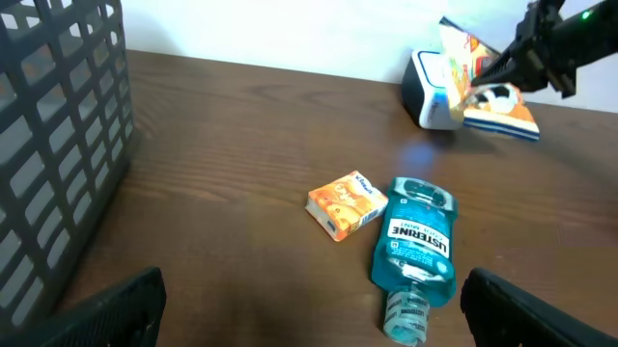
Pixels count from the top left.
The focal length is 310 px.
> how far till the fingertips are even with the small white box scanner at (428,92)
0.407 metres
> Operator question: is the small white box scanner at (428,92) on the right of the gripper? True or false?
True
